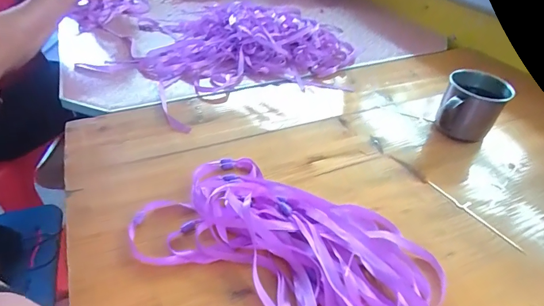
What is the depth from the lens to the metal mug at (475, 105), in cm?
51.7
